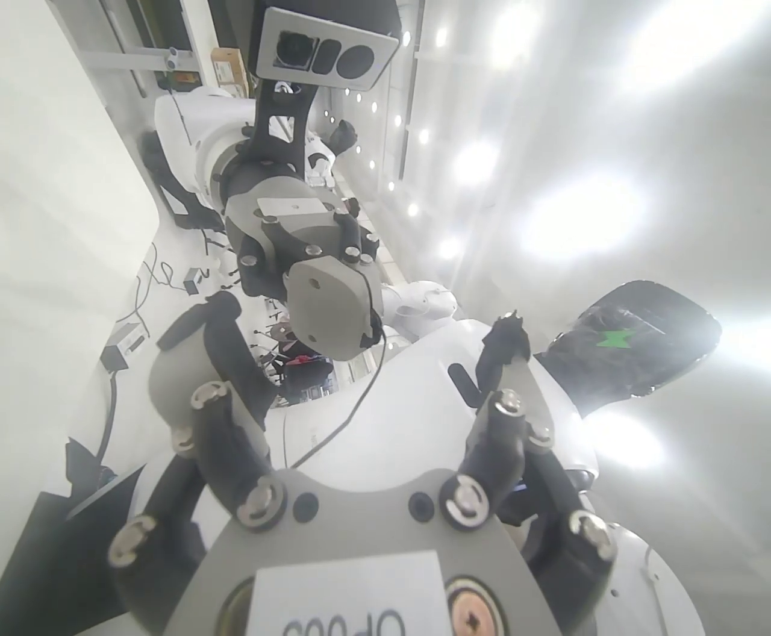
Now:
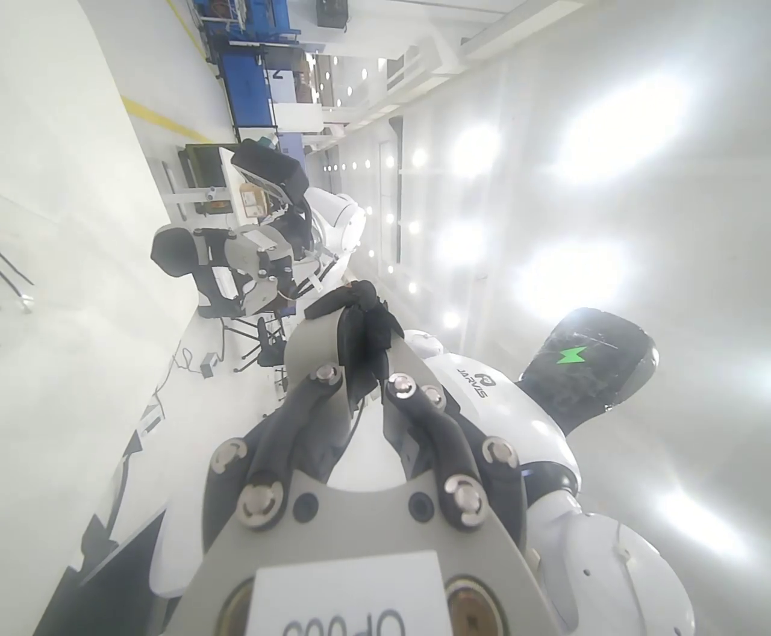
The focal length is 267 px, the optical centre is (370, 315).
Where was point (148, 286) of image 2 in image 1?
[74, 204]
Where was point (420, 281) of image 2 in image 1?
[422, 203]
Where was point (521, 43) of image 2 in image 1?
out of view
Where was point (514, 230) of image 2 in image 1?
[537, 152]
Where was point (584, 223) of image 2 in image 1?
[617, 152]
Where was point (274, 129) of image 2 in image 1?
out of view
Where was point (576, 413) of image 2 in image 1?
[601, 400]
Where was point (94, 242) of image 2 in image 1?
out of view
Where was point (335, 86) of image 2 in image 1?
out of view
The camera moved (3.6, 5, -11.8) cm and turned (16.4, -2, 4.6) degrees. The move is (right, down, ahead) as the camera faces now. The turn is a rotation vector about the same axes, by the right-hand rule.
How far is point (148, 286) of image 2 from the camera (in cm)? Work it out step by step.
In image 1: (74, 204)
Lens distortion: small
Corrected for the turn = (74, 204) rotated by (-16.4, 2, -4.6) degrees = (106, 309)
Shift in x = 106 - 148 = -42 px
Pixels from centre = 106 - 370 = -264 px
Depth = (focal length * move right - pixels from centre * move ahead) / shift = (267 * 3.6 - (-264) * (-11.8)) / (-42) = (961.2 - 3115.2) / (-42) = -2154 / (-42) = 51.3 cm
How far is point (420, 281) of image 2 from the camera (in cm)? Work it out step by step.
In image 1: (422, 203)
Lens distortion: small
Corrected for the turn = (422, 203) rotated by (-16.4, 2, -4.6) degrees = (422, 281)
Shift in x = 422 - 420 = 2 px, too small to triangulate
Depth: about 790.5 cm
